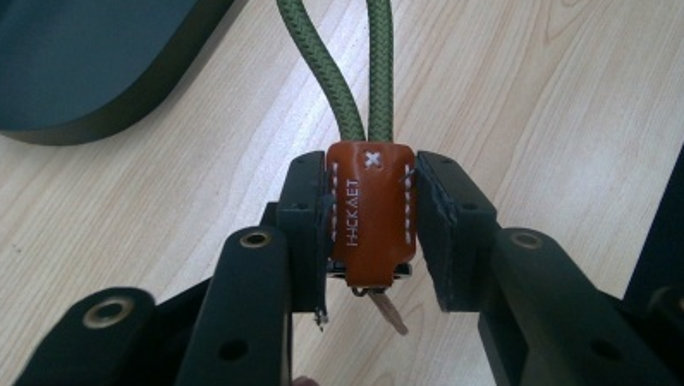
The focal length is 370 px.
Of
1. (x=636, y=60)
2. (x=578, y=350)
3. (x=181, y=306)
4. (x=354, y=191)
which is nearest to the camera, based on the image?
(x=578, y=350)

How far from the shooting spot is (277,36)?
0.225 metres

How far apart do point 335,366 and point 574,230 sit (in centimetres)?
15.5

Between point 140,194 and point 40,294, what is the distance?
0.242ft

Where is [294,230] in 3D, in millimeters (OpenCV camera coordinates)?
(-10, 8, 80)

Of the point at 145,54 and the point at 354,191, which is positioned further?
the point at 145,54

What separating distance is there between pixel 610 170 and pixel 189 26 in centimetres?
25.5

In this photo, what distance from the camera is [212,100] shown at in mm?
219

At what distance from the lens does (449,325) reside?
201 millimetres

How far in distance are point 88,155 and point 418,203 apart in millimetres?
202

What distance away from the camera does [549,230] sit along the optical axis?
8.30 inches

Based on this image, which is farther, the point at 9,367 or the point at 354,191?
the point at 9,367

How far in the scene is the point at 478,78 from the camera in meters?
0.224

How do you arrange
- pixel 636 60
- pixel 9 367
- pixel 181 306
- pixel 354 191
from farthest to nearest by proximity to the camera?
pixel 636 60 → pixel 9 367 → pixel 354 191 → pixel 181 306

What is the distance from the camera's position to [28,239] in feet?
0.676

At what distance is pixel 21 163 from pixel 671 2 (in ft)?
1.338

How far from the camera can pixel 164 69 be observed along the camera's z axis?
20.3 cm

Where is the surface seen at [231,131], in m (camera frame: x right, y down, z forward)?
(-0.064, -0.036, 0.216)

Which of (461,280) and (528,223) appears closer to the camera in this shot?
(461,280)

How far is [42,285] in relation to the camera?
203 mm

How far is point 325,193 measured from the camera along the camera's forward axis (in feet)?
0.315

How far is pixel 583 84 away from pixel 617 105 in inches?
0.94

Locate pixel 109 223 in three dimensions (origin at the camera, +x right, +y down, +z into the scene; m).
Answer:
(-0.130, 0.017, 0.208)
